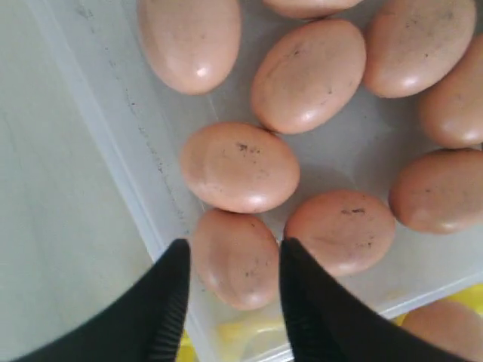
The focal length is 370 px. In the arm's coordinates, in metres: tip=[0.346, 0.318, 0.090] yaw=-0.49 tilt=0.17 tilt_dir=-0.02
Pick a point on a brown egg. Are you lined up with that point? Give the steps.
Brown egg: at (309, 75)
Spot straight below the gripper: (221, 207)
Gap right in the image ≈ 0.036 m
Gap up in the image ≈ 0.058 m
Image right, in the arm's axes = (cos(yaw), sin(yaw)) = (cos(-0.49), sin(-0.49)) = (0.882, -0.471)
Image up, in the arm's axes = (-sin(yaw), cos(yaw)) = (0.471, 0.882)
Move = gap right * image right + gap up * image up = 0.036 * (0.882, -0.471) + 0.058 * (0.471, 0.882) = (0.059, 0.034) m
Goal = tip + move = (0.346, 0.318) + (0.059, 0.034) = (0.405, 0.352) m
Distance to move = sqrt(0.059^2 + 0.034^2) = 0.068 m
Lined up (within 0.02 m)? 0.068 >= 0.02, so no
